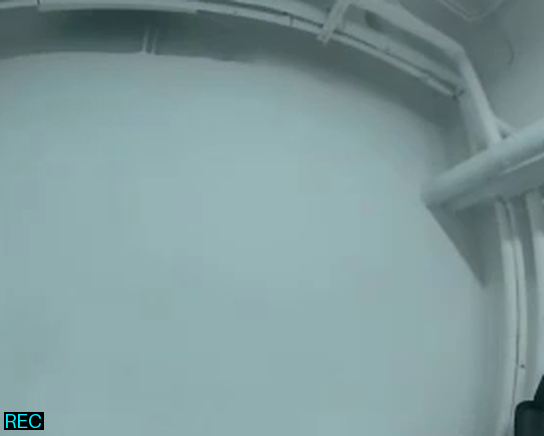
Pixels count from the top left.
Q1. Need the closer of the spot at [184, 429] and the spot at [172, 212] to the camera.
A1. The spot at [184, 429].

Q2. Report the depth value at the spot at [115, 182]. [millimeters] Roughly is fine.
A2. Maybe 1168 mm.

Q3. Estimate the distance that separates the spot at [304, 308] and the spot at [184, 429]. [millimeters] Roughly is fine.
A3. Approximately 729 mm.

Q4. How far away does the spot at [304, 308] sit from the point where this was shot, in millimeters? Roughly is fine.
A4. The depth is 1307 mm.

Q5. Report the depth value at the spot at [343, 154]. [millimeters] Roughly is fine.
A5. 1690 mm from the camera.

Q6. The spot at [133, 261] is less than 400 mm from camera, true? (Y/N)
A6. N.

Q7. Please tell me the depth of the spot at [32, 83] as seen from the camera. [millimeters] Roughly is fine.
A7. Depth: 1179 mm.

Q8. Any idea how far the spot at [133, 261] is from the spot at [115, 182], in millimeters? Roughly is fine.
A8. Around 363 mm.

